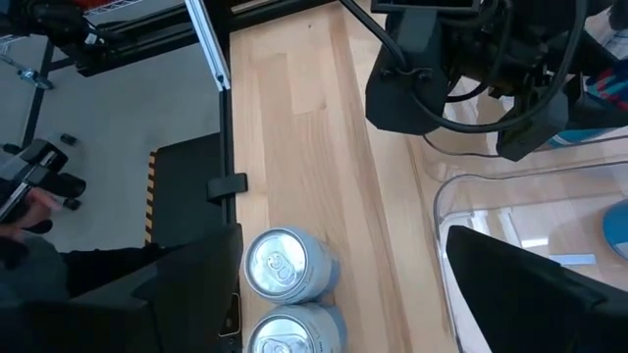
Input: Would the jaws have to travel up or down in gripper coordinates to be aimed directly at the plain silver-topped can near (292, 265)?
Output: down
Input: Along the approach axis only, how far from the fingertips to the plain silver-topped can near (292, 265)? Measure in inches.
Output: ~4.6 inches
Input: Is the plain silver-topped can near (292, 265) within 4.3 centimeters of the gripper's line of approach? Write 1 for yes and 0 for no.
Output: 0
